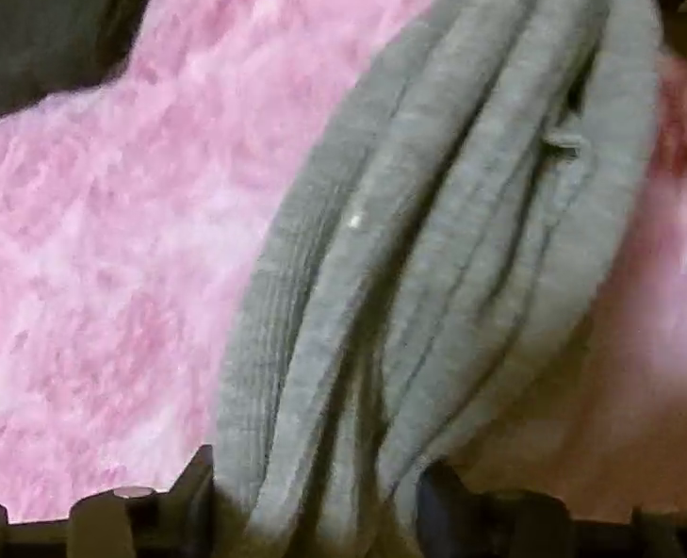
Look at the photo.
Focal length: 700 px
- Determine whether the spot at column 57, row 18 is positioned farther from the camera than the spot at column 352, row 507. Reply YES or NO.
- YES
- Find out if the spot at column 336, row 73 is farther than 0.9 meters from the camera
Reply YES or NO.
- NO
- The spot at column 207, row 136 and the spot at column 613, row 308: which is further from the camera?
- The spot at column 207, row 136
